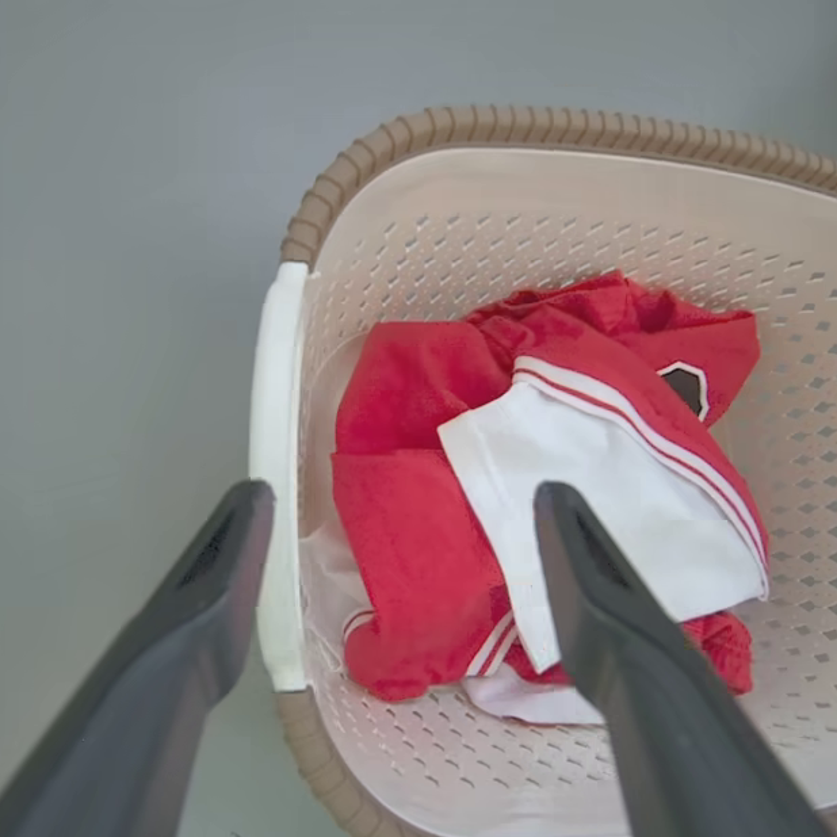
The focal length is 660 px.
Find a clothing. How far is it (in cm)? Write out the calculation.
Pixel: (570, 388)
Opposite edges: (337, 508), (725, 458)
Apparent size = √((725 - 337)² + (508 - 458)²) = 391 px
Actual size ≈ 14.6 cm
Depth = focal length · actual size / apparent size = 660 · 14.6 / 391 = 24.6 cm
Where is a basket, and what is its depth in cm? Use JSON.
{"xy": [473, 205], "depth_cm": 21.0}
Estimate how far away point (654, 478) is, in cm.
23.4
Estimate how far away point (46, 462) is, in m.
0.30
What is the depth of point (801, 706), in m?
0.23
